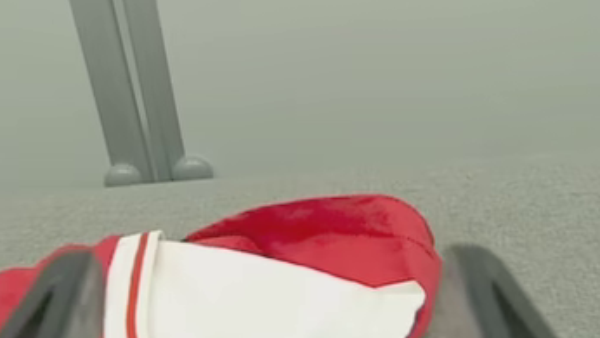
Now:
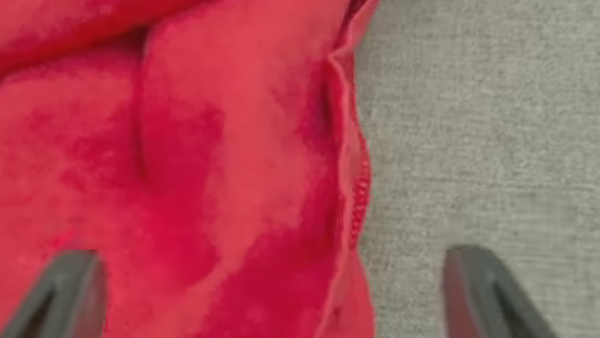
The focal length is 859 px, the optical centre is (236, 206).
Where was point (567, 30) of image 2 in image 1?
hidden
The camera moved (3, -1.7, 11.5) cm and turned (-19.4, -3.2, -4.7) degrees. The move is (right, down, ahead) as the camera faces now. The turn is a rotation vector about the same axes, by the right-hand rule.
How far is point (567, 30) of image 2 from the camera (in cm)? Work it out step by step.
Match in image 1: hidden, so can't triangulate
Depth ≈ 22.1 cm
